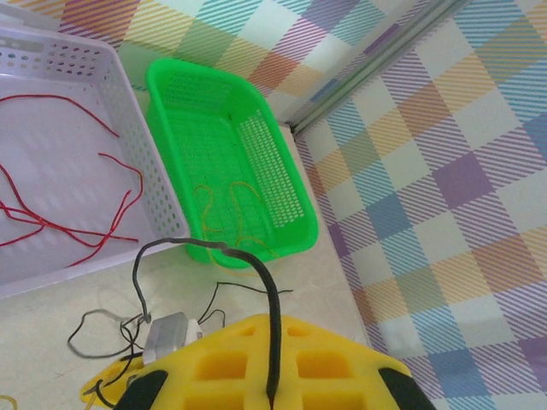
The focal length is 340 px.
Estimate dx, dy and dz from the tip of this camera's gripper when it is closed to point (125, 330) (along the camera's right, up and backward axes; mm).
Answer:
(-186, -125, -338)

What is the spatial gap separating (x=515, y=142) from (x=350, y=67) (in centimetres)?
38.2

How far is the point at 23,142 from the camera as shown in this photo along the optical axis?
44.8cm

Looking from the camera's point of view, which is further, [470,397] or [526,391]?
[470,397]

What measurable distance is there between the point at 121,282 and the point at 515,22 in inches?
31.31

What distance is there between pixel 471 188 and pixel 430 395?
1.462 feet

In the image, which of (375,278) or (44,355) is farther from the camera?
(375,278)

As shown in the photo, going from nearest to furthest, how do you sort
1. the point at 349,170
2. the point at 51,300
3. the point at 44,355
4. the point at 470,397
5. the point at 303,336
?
the point at 303,336 < the point at 44,355 < the point at 51,300 < the point at 470,397 < the point at 349,170

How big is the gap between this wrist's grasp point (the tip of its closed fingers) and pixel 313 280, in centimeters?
62.6

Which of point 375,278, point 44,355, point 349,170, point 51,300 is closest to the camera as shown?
point 44,355

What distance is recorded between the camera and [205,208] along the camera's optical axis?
1.945 feet

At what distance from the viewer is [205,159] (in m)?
0.646

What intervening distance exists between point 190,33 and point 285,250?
40.4 cm

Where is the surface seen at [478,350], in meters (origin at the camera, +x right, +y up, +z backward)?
(0.409, -0.282, -0.648)

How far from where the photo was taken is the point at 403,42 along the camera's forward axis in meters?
0.726

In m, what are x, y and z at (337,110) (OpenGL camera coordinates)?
(0.180, 0.251, -0.880)

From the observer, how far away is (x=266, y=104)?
696 millimetres

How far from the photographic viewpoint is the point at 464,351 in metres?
0.664

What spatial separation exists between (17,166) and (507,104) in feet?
2.625

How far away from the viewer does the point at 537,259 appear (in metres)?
0.583

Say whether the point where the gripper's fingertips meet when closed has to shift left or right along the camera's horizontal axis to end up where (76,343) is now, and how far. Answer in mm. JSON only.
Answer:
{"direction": "left", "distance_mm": 226}

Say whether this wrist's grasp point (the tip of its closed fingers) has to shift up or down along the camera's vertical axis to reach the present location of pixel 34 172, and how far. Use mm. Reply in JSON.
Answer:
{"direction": "up", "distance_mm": 79}

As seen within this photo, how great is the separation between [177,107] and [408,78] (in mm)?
508

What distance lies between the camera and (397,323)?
2.499ft

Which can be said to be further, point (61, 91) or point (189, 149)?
point (189, 149)

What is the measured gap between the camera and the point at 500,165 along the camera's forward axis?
0.622 m

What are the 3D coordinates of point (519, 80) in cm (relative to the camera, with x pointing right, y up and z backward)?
(45.3, 22.7, -60.1)
